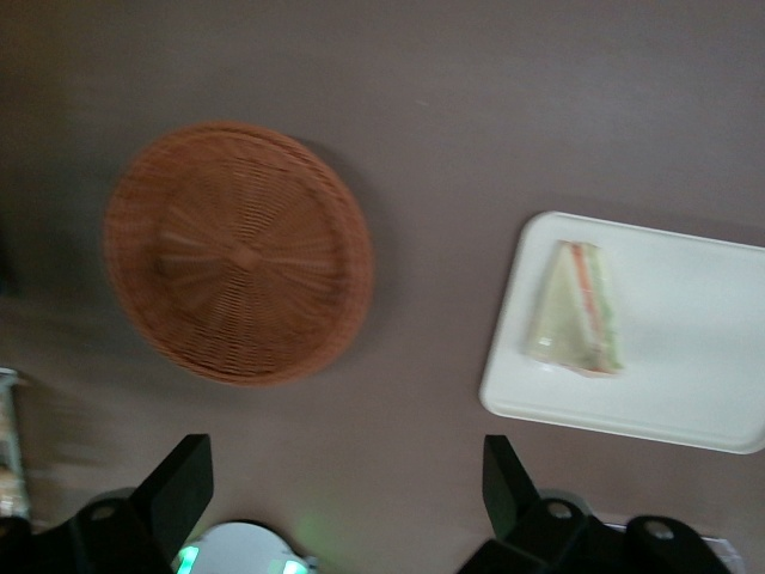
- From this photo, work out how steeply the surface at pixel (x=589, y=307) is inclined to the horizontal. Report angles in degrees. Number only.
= 2
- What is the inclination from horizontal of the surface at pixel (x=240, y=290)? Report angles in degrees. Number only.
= 2
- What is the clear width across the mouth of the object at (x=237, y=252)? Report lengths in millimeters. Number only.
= 269
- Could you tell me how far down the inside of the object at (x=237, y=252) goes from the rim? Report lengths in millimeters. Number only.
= 47
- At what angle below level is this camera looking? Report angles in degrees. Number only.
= 72
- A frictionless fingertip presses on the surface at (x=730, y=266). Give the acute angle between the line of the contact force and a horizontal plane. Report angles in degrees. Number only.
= 88
